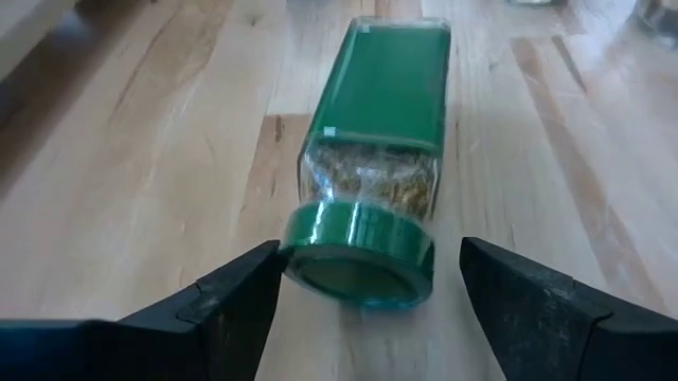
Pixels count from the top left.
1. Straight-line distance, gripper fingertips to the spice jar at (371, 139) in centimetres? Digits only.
3.6
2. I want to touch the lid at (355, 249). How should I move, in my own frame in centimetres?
left 0.7, up 1.3, back 2.2
